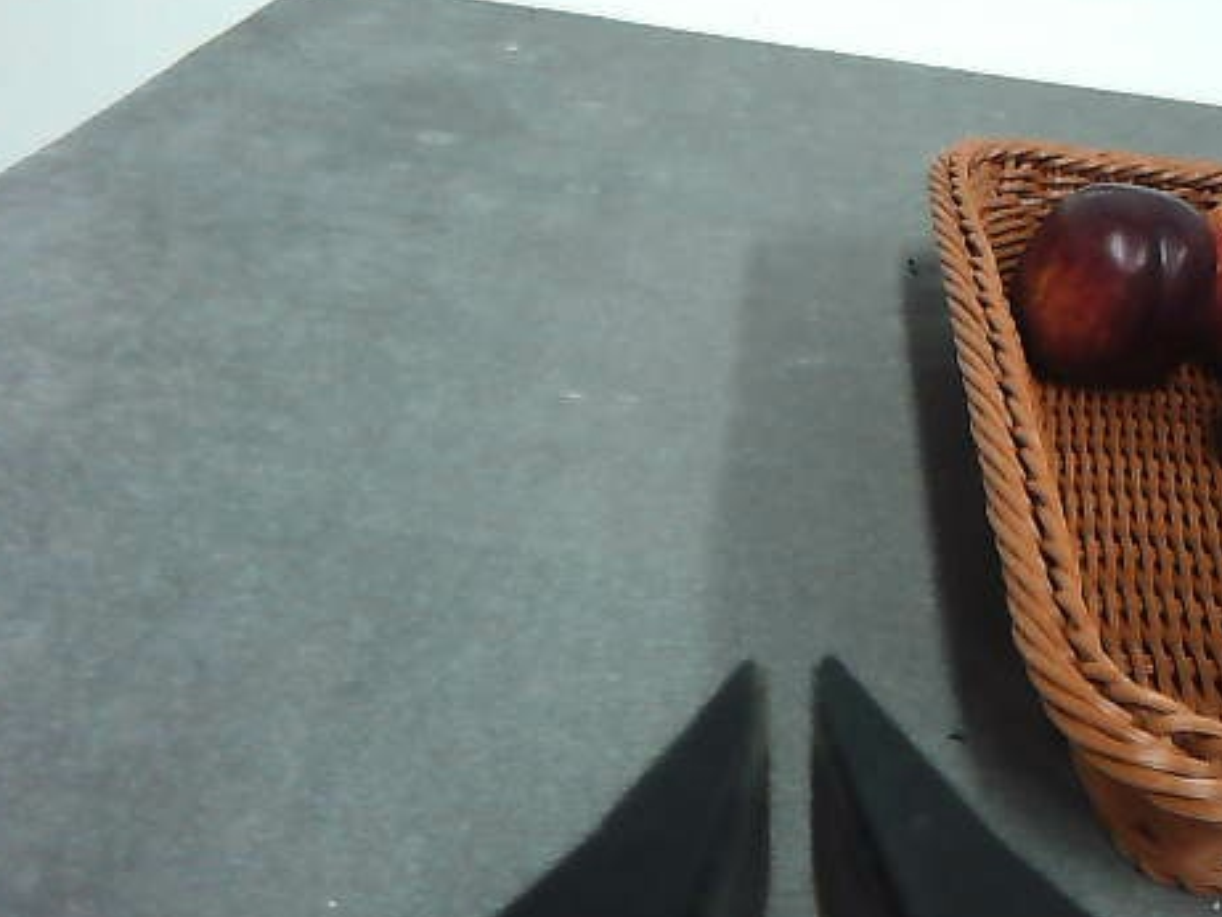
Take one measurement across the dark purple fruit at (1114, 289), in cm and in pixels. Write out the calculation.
Real size ≈ 6.4 cm
Edge pixels: (1114, 184), (1114, 385)
Size in pixels = 385 - 184 = 201 px
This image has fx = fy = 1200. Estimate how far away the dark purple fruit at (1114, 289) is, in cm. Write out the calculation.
Distance = focal length * real size / size in pixels = 1200 * 6.4 / 201 = 38.2 cm
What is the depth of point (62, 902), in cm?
21.1
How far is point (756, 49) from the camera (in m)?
0.693
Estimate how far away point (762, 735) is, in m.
0.112
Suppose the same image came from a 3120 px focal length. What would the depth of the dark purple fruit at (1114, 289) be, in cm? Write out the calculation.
Distance = focal length * real size / size in pixels = 3120 * 6.4 / 201 = 99.3 cm
